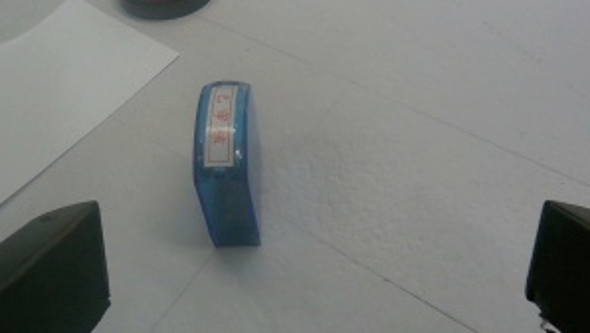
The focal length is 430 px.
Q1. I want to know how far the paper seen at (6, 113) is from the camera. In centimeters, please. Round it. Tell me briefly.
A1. That's 24 centimeters.

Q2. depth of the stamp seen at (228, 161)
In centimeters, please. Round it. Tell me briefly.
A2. Maybe 15 centimeters.

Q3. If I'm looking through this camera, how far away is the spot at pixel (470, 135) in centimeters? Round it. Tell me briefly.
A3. About 22 centimeters.

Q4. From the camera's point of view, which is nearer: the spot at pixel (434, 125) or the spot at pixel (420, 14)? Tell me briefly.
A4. The spot at pixel (434, 125) is closer.

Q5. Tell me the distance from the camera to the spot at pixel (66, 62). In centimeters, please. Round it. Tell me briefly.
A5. Roughly 26 centimeters.

